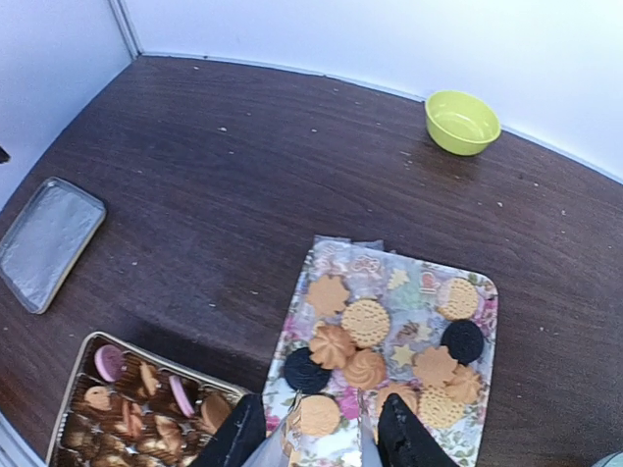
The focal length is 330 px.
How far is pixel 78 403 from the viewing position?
0.248 metres

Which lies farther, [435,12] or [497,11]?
[435,12]

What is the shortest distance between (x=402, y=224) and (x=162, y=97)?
47.2 cm

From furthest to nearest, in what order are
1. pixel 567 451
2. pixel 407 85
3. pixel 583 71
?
1. pixel 407 85
2. pixel 583 71
3. pixel 567 451

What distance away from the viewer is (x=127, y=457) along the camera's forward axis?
0.236m

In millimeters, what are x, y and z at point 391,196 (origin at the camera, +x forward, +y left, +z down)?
(406, -100, -46)

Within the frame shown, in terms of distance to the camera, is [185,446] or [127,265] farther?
[127,265]

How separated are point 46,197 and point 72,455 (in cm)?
40.3

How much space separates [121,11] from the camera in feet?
1.802

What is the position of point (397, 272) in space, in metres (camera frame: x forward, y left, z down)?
(0.336, -0.089, 0.040)

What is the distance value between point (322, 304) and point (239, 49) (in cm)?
52.0

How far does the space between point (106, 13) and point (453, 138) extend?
0.752 metres

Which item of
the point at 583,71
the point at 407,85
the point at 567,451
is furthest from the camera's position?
the point at 407,85

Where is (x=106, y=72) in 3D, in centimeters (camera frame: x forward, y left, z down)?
(60.8, 47.6, -37.2)

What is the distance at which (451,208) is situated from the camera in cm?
39.5

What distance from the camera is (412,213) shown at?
39.3 cm

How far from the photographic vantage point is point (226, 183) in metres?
0.425

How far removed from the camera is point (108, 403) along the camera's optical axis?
255 mm

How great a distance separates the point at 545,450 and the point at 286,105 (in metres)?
0.584

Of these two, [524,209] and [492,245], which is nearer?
[492,245]

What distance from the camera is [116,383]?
262 millimetres

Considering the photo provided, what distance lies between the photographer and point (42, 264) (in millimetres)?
369

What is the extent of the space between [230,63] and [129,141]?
248 mm
